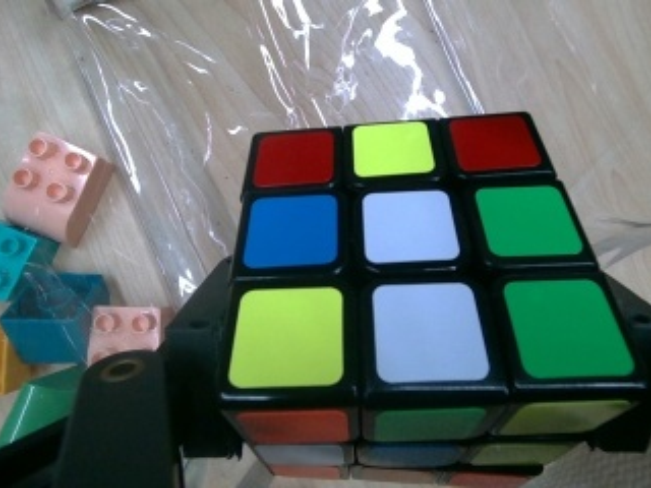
So how far away from us is the surface at [629, 214] in this picture? I need it in mm. -> around 250 mm
Give the depth of the cube at [393, 269] relative to the camera. I need it in mm. -> around 72 mm
the camera and the surface at [7, 407] more than 460 mm apart? Write 1 for yes and 0 for no. -> 0
I'm checking: the surface at [639, 216] further than 100 mm from the camera? Write 1 for yes and 0 for no. -> 1
Depth estimate for the surface at [196, 106], please. I need it in mm. -> around 244 mm
The surface at [88, 23] or the surface at [483, 320]: which one is farther away from the camera? -> the surface at [88, 23]
Estimate the distance that separates the surface at [196, 106] and the cube at [393, 269]. I need it in mm. -> around 205 mm
